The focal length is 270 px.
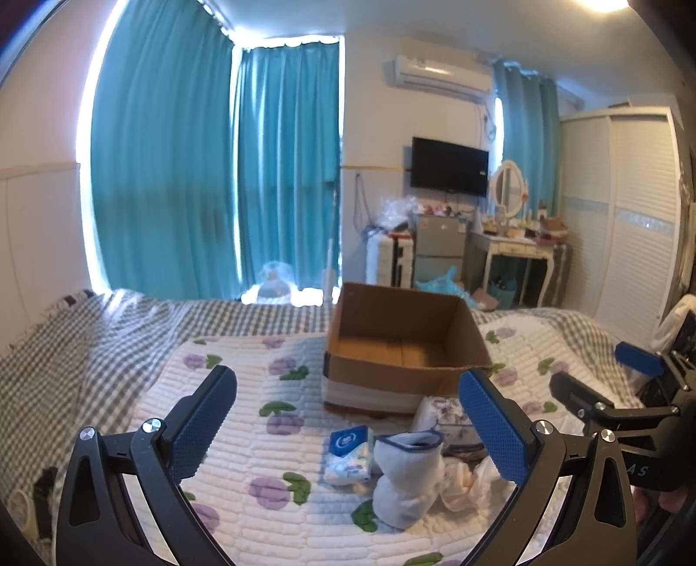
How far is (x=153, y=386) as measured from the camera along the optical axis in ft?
1.066

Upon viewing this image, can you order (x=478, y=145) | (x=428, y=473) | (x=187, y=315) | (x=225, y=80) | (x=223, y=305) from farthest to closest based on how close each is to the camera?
(x=478, y=145) > (x=225, y=80) > (x=223, y=305) > (x=187, y=315) > (x=428, y=473)

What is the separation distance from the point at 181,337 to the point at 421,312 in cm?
47.3

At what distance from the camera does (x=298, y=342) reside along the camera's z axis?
1.611ft

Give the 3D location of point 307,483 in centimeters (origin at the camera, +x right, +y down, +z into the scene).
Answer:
(-4.3, 21.8, 25.0)

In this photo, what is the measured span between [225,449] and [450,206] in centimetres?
229.8

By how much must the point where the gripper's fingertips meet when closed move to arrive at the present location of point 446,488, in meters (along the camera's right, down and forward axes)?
(0.106, 0.168, 0.080)

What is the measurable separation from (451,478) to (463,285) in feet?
6.826

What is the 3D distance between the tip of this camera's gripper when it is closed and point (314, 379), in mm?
296

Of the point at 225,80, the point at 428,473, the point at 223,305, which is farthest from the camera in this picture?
the point at 225,80

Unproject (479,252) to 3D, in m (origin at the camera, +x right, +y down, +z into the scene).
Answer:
(1.101, -0.332, 1.992)

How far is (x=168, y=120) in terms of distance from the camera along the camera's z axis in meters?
0.983

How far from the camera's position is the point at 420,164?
76.05 inches

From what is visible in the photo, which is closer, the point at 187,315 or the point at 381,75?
the point at 187,315

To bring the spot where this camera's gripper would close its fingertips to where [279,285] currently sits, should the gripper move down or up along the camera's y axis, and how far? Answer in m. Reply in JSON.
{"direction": "up", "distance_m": 0.083}

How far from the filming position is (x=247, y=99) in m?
1.771

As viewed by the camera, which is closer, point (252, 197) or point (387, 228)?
point (387, 228)

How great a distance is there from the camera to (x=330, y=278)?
2.275 meters

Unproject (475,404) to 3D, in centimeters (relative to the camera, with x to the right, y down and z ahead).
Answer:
(5.2, 4.4, 9.1)

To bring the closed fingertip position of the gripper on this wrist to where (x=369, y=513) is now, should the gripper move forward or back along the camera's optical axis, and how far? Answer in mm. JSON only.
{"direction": "forward", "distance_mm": 83}

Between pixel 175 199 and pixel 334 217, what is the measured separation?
1.325 meters

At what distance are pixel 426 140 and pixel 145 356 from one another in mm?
2238

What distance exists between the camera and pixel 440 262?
190.5cm

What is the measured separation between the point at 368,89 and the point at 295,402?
2331 millimetres

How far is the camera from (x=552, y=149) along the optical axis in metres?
1.776

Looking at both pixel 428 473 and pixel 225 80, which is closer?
pixel 428 473

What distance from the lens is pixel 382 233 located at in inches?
74.68
